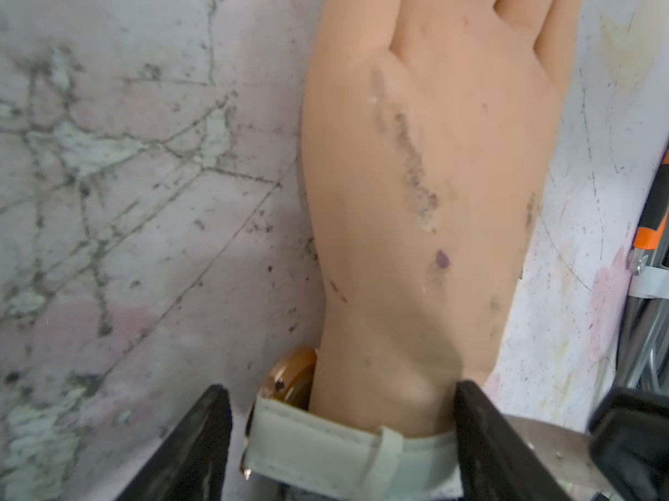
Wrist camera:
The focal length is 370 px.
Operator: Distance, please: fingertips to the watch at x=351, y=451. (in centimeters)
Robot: 1.4 cm
